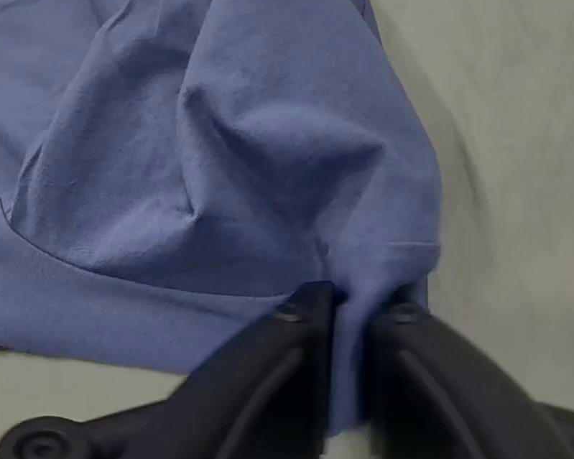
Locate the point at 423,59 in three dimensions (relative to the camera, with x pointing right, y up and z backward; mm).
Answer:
(54, 66, -145)

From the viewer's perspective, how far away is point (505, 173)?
0.405ft

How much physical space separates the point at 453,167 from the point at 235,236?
2.92 inches

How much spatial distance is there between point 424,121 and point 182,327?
0.108 m

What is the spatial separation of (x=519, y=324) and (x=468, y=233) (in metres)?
0.033

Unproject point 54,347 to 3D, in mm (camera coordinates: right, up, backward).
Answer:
(-85, -47, -135)

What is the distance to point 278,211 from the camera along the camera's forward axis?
121 millimetres

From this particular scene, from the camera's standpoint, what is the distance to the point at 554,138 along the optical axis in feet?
0.401

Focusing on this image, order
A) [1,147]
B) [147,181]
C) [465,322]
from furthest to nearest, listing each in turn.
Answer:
1. [1,147]
2. [147,181]
3. [465,322]

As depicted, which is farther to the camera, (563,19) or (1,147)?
(1,147)

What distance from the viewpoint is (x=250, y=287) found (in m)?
0.124

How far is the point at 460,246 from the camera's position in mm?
121

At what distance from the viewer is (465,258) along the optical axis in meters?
0.119

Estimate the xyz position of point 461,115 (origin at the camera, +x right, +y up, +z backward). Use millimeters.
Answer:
(63, 39, -134)

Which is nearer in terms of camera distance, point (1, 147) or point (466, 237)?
point (466, 237)

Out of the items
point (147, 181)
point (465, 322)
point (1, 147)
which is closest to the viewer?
point (465, 322)

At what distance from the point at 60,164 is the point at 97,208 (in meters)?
0.025

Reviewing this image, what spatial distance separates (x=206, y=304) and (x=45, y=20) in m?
0.190

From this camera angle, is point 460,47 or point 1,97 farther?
point 1,97

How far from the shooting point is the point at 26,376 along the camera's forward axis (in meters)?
0.140

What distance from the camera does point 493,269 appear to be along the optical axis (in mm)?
116

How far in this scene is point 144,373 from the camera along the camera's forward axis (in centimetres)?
12.8

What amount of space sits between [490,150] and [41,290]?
0.552ft
